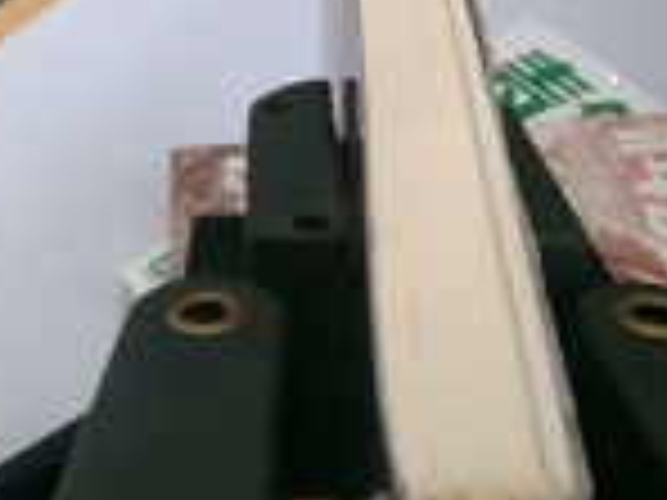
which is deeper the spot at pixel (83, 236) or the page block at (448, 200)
Farther: the spot at pixel (83, 236)
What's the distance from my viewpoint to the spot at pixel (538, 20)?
About 54.0 centimetres from the camera.
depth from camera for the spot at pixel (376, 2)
That's 8.2 centimetres.
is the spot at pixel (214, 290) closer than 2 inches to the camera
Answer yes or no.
No
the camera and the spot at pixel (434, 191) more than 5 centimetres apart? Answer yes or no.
Yes
